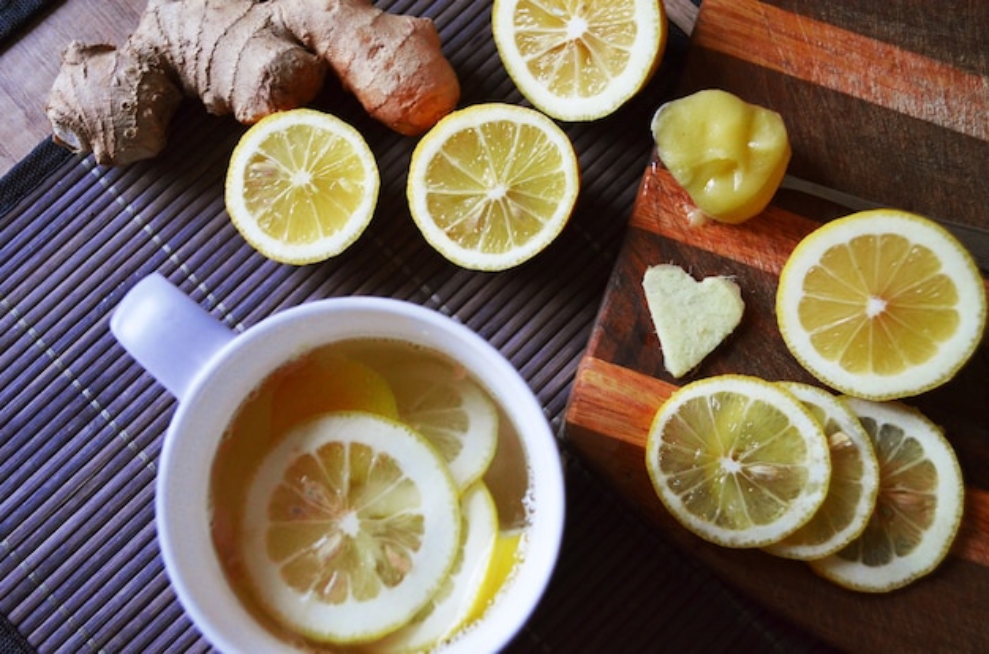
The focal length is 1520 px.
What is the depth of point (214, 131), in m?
0.431
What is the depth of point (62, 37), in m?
0.437
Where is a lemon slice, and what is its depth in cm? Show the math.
Location: (349, 528)
Opposite edges: (307, 635), (391, 420)
Apparent span = sqrt((391 - 307)**2 + (635 - 420)**2) = 231 px
True span ~ 5.6 cm
Depth = focal length * true span / apparent span = 1520 * 5.6 / 231 = 36.8 cm
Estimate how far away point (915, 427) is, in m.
0.405
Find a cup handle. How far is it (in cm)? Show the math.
Location: (168, 332)
Opposite edges: (127, 293), (204, 368)
Apparent span = sqrt((204 - 127)**2 + (368 - 293)**2) = 107 px
True span ~ 2.5 cm
Depth = focal length * true span / apparent span = 1520 * 2.5 / 107 = 35.5 cm
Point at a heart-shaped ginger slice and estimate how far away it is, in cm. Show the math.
Location: (691, 313)
Opposite edges: (678, 266), (700, 360)
Apparent span = sqrt((700 - 678)**2 + (360 - 266)**2) = 97 px
True span ~ 2.6 cm
Depth = focal length * true span / apparent span = 1520 * 2.6 / 97 = 40.7 cm
